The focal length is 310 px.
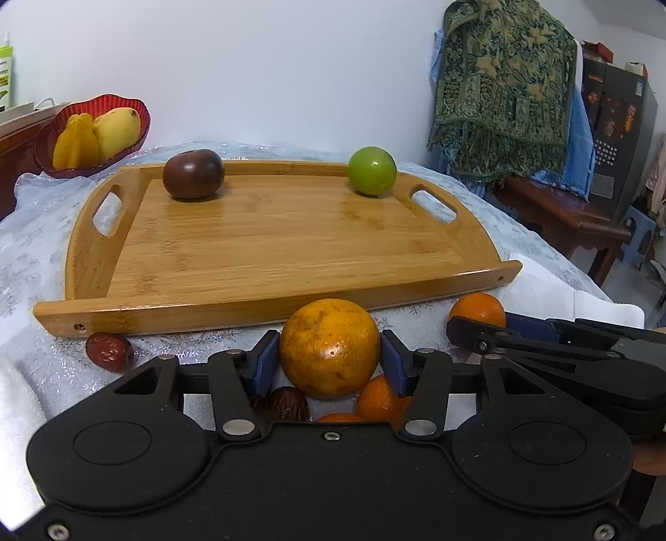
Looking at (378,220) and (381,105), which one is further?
(381,105)

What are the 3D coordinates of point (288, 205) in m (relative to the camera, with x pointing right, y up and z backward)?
(-0.044, 0.057, -0.310)

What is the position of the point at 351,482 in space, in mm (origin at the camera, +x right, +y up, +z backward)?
(4, -40, -45)

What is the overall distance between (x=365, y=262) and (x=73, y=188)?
1.270ft

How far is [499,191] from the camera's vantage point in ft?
2.392

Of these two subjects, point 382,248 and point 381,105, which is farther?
point 381,105

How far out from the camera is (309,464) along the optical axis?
0.164 feet

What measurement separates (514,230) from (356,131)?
18.97 inches

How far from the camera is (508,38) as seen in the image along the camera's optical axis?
590mm

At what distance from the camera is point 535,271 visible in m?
0.297

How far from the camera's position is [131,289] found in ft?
0.567

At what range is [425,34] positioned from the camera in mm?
634

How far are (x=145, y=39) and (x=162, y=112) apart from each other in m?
0.188

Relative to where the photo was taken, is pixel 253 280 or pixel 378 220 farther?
pixel 378 220

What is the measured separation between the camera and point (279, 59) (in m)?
0.588

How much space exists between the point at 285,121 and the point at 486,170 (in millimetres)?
535

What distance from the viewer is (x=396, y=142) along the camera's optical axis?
2.610 ft
